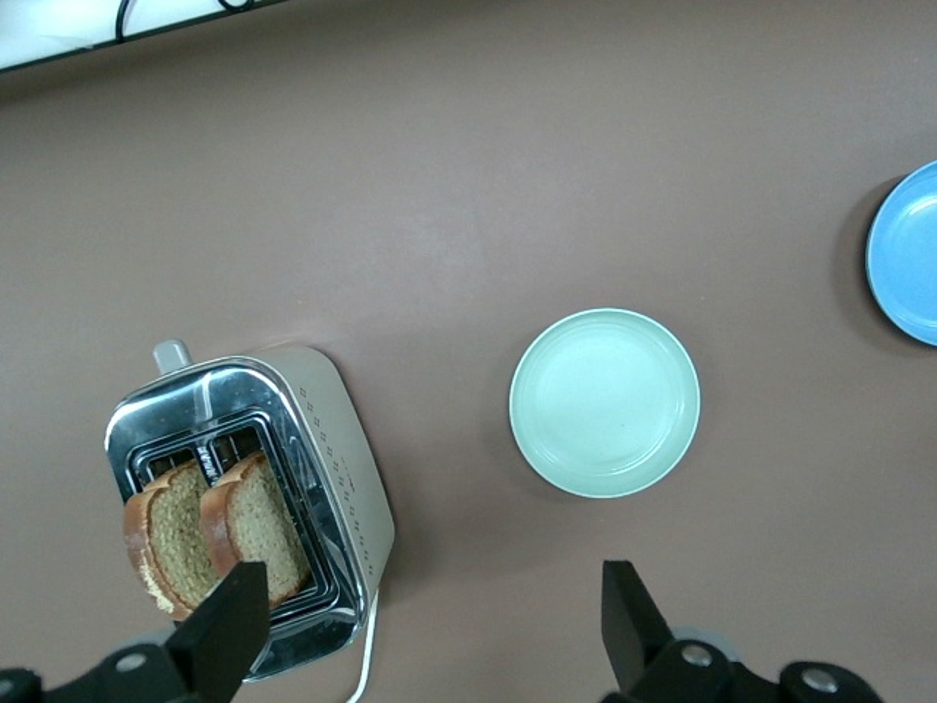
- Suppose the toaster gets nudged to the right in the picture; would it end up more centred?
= yes
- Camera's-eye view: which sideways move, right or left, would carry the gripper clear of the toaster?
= right
